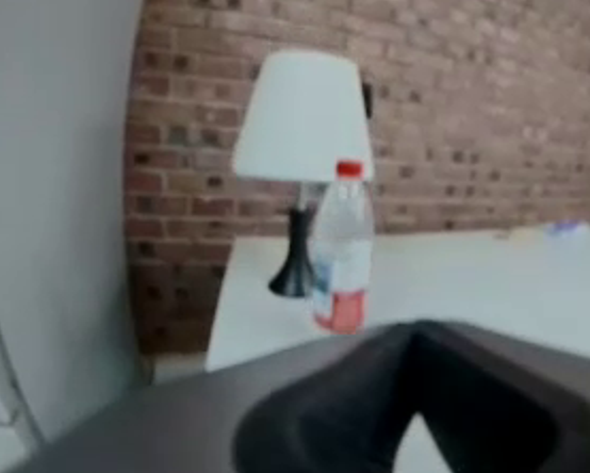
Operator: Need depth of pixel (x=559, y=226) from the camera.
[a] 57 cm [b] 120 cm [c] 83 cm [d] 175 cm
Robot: [c] 83 cm
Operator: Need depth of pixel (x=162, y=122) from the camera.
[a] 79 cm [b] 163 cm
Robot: [a] 79 cm
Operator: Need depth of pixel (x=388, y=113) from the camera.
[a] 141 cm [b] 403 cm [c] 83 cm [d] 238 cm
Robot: [c] 83 cm
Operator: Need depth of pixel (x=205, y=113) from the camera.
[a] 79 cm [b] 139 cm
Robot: [a] 79 cm
